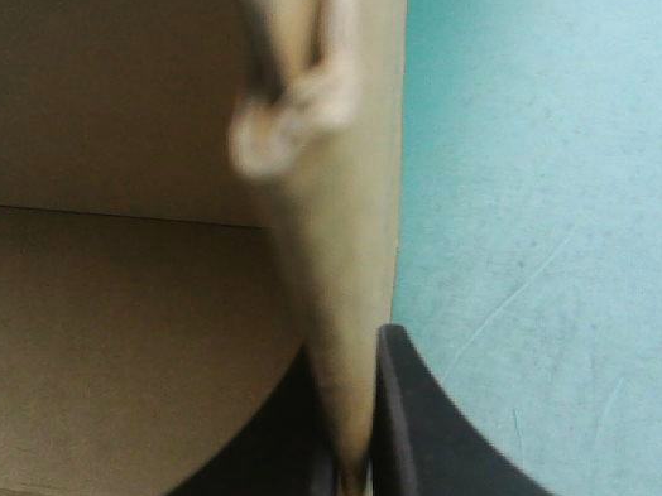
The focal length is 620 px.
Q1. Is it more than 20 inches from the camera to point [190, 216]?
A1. Nope

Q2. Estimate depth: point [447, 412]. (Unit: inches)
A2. Looks like 3.5 inches.

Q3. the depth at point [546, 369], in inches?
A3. About 8.0 inches from the camera.

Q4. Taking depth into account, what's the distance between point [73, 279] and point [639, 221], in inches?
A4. About 8.1 inches, straight-line.

